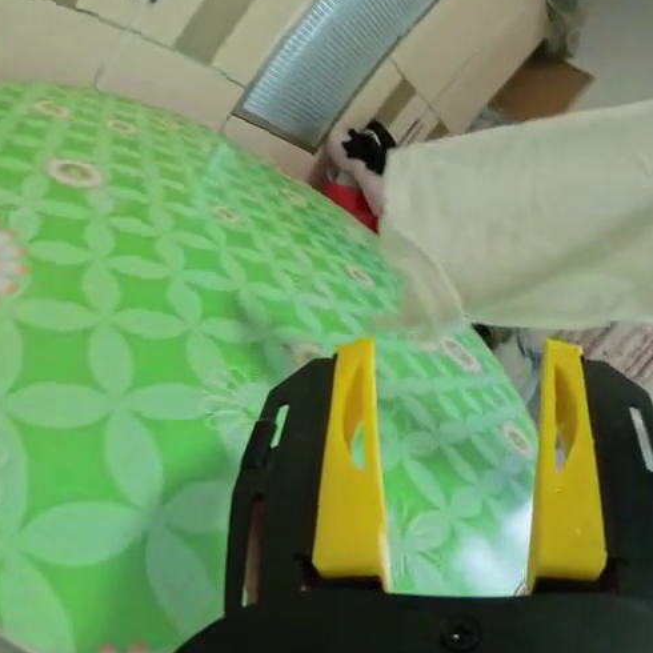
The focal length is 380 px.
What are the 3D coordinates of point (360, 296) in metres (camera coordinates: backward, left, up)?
(-0.610, -0.054, 0.049)

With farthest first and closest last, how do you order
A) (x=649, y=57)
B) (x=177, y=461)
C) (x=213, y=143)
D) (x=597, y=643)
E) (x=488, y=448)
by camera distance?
1. (x=649, y=57)
2. (x=213, y=143)
3. (x=488, y=448)
4. (x=177, y=461)
5. (x=597, y=643)

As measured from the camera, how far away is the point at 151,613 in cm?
13.8

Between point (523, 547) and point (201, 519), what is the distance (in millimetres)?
310

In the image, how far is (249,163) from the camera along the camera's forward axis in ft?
2.97

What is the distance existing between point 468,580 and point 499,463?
0.22 meters

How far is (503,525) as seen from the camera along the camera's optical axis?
0.32 meters

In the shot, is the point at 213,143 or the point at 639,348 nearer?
the point at 213,143

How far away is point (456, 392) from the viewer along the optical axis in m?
0.53

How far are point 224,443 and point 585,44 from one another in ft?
9.58

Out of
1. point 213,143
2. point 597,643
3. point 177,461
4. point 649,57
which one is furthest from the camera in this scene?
point 649,57

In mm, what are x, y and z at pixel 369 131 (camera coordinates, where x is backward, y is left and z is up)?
(-1454, -139, 812)

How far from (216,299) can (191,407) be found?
0.15 m

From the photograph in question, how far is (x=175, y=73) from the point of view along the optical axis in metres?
0.94

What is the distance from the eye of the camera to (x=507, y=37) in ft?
5.01

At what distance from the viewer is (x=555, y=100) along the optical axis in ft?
6.08

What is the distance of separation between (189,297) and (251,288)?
9.2 centimetres

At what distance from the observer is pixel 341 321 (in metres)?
0.50

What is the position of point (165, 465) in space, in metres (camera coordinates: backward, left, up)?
(-0.210, 0.099, -0.079)

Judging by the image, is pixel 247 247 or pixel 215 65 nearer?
pixel 247 247

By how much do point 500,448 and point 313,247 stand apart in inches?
18.13

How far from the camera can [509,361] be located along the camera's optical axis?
1767 mm

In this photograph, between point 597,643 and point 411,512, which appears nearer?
point 597,643
